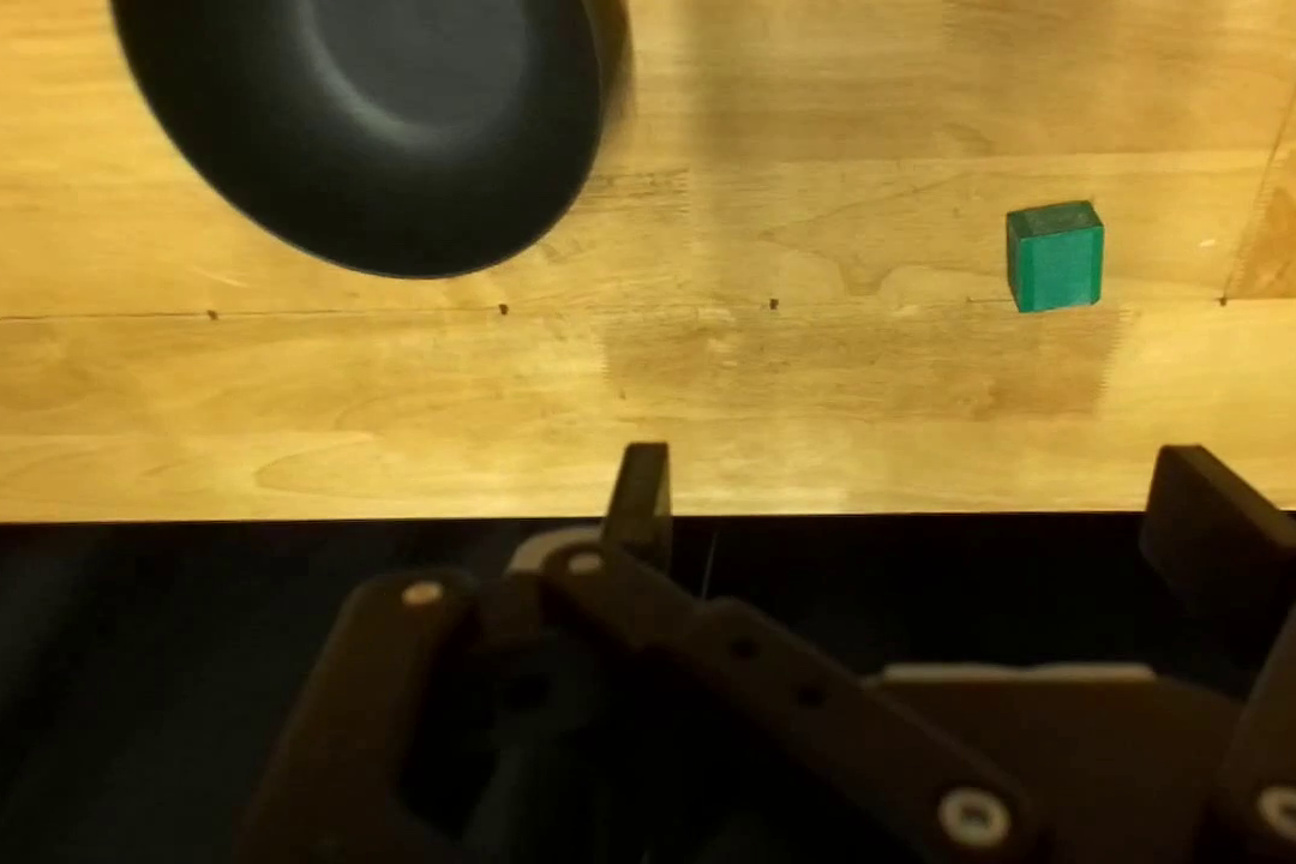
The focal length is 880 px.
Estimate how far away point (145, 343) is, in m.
0.479
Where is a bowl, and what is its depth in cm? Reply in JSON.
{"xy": [396, 155], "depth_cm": 39.8}
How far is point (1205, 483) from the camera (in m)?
0.143
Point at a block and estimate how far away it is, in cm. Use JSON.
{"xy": [1057, 258], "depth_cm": 38.8}
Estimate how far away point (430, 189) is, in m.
0.395
